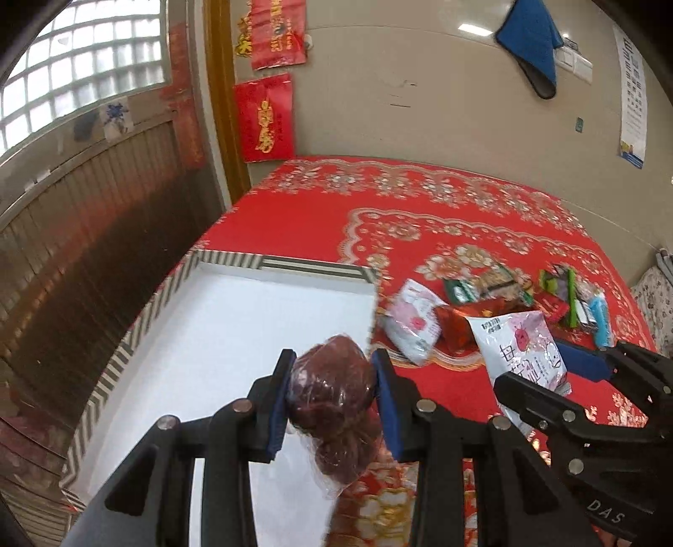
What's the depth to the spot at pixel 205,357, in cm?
About 22.0 cm.
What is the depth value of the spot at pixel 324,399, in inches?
Its depth is about 3.3 in.
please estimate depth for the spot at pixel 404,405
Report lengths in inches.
Estimated at 3.1 in.
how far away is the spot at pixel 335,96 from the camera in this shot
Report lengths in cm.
I'd estimate 54.0 cm.
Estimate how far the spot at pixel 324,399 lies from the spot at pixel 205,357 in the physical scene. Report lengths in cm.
That's roughly 18.1 cm.
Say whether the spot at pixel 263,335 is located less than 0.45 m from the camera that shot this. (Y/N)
Y.
